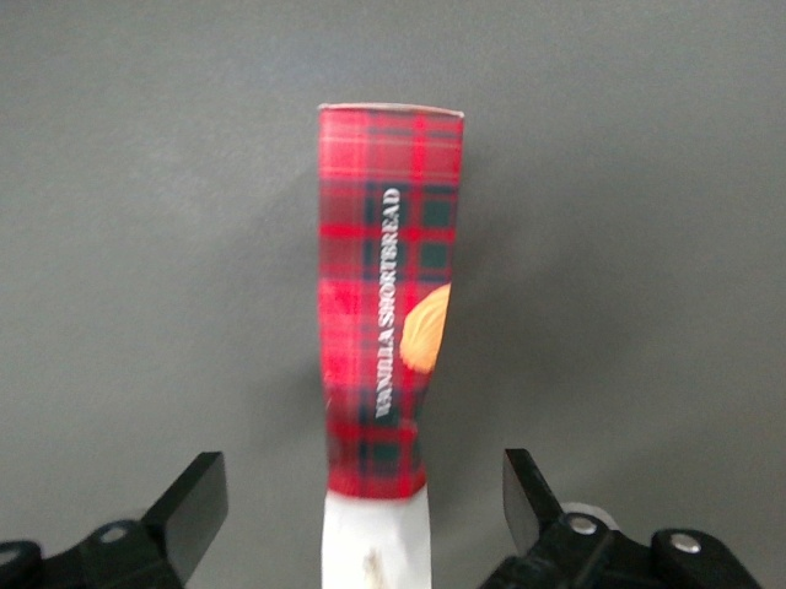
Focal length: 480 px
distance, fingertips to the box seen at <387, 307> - 0.056 metres.
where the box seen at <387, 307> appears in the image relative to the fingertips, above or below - Above.
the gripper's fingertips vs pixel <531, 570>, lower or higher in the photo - Higher.
